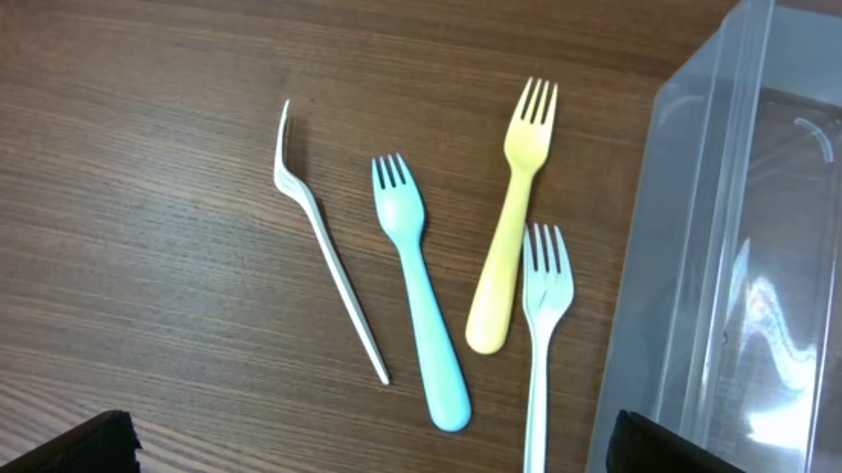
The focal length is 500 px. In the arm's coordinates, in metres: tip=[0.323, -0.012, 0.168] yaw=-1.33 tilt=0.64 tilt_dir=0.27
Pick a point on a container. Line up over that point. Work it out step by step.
Container: pixel (734, 353)
Spot straight below the gripper: (378, 382)
Gap right in the picture ≈ 0.195 m
Gap up in the picture ≈ 0.017 m
Picture right, in the arm's axes = (cos(yaw), sin(yaw)) = (cos(-1.33), sin(-1.33)) = (0.238, -0.971)
Picture up, in the arm's axes = (-sin(yaw), cos(yaw)) = (0.971, 0.238)
Move = gap right × picture right + gap up × picture up = 0.195 × (0.238, -0.971) + 0.017 × (0.971, 0.238) = (0.063, -0.185) m
Target = tip + move = (0.323, -0.012) + (0.063, -0.185) = (0.386, -0.197) m
Distance to move = √(0.063² + (-0.185)²) = 0.195 m
Lined up to begin with (within 0.02 m)? 0.195 ≥ 0.02, so no
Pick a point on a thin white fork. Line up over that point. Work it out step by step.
Thin white fork: pixel (548, 283)
Spot straight below the gripper: (378, 382)
Gap right in the picture ≈ 0.090 m
Gap up in the picture ≈ 0.053 m
Picture right, in the arm's axes = (cos(yaw), sin(yaw)) = (cos(-1.33), sin(-1.33)) = (0.238, -0.971)
Picture up, in the arm's axes = (-sin(yaw), cos(yaw)) = (0.971, 0.238)
Move = gap right × picture right + gap up × picture up = 0.090 × (0.238, -0.971) + 0.053 × (0.971, 0.238) = (0.073, -0.075) m
Target = tip + move = (0.323, -0.012) + (0.073, -0.075) = (0.396, -0.087) m
Distance to move = √(0.073² + (-0.075)²) = 0.105 m
Lined up to begin with (within 0.02 m)? 0.105 ≥ 0.02, so no
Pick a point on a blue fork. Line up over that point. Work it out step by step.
Blue fork: pixel (398, 203)
Spot straight below the gripper: (378, 382)
Gap right in the picture ≈ 0.010 m
Gap up in the picture ≈ 0.096 m
Picture right, in the arm's axes = (cos(yaw), sin(yaw)) = (cos(-1.33), sin(-1.33)) = (0.238, -0.971)
Picture up, in the arm's axes = (-sin(yaw), cos(yaw)) = (0.971, 0.238)
Move = gap right × picture right + gap up × picture up = 0.010 × (0.238, -0.971) + 0.096 × (0.971, 0.238) = (0.096, 0.013) m
Target = tip + move = (0.323, -0.012) + (0.096, 0.013) = (0.419, 0.001) m
Distance to move = √(0.096² + 0.013²) = 0.097 m
Lined up to begin with (within 0.02 m)? 0.097 ≥ 0.02, so no
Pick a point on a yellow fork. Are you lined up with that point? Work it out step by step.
Yellow fork: pixel (531, 127)
Spot straight below the gripper: (378, 382)
Gap right in the picture ≈ 0.087 m
Gap up in the picture ≈ 0.145 m
Picture right, in the arm's axes = (cos(yaw), sin(yaw)) = (cos(-1.33), sin(-1.33)) = (0.238, -0.971)
Picture up, in the arm's axes = (-sin(yaw), cos(yaw)) = (0.971, 0.238)
Move = gap right × picture right + gap up × picture up = 0.087 × (0.238, -0.971) + 0.145 × (0.971, 0.238) = (0.162, -0.050) m
Target = tip + move = (0.323, -0.012) + (0.162, -0.050) = (0.485, -0.062) m
Distance to move = √(0.162² + (-0.050)²) = 0.170 m
Lined up (within 0.02 m)? 0.170 ≥ 0.02, so no
